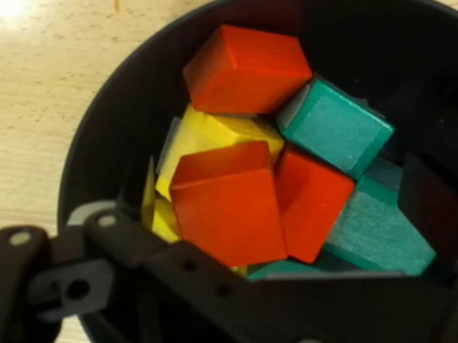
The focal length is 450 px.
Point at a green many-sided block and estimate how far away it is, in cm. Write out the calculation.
Location: (338, 130)
Opposite edges: (291, 99), (375, 156)
Size in pixels = √((375 − 291)² + (156 − 99)²) = 102 px
True size ≈ 3.6 cm
Depth = focal length × true size / size in pixels = 450 × 3.6 / 102 = 15.9 cm
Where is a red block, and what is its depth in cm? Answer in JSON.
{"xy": [248, 69], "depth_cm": 14.3}
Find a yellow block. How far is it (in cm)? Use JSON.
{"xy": [209, 131], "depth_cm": 16.2}
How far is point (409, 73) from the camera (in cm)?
16.4
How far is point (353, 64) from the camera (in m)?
0.17
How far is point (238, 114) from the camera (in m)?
0.17
